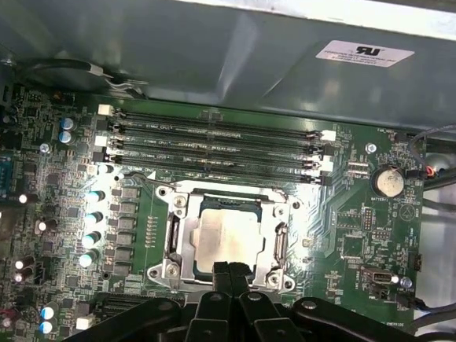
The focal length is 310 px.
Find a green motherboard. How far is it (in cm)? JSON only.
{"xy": [104, 157], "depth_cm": 19.6}
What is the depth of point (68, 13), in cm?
11.3
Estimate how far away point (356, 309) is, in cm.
22.2
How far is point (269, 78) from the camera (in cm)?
15.4
